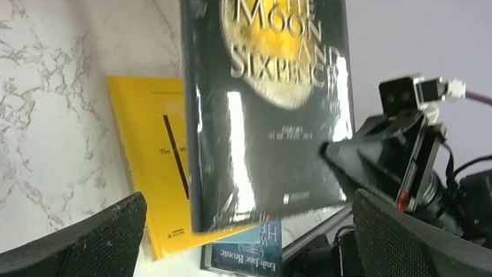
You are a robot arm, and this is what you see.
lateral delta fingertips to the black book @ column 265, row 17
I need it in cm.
right: 1.2 centimeters
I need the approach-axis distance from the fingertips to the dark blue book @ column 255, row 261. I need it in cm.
11.7 centimeters
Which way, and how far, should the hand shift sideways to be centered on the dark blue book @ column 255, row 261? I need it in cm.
right: 0.8 centimeters
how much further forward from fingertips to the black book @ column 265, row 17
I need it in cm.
14.6 centimeters
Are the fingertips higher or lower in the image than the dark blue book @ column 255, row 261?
higher
